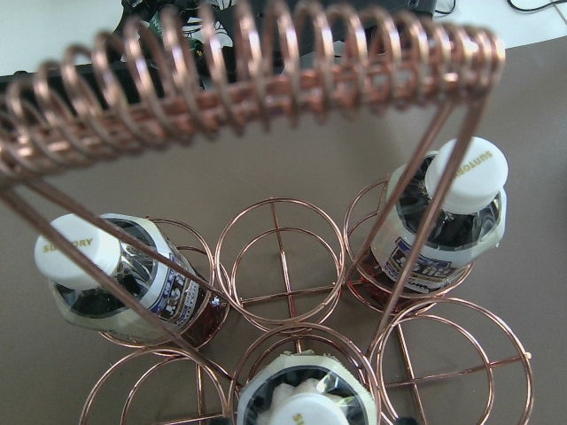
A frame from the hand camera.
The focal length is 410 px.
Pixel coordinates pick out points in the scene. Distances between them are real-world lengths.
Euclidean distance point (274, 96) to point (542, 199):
16.3 inches
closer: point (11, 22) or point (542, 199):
point (542, 199)
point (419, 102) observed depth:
2.8 inches
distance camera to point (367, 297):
14.4 inches
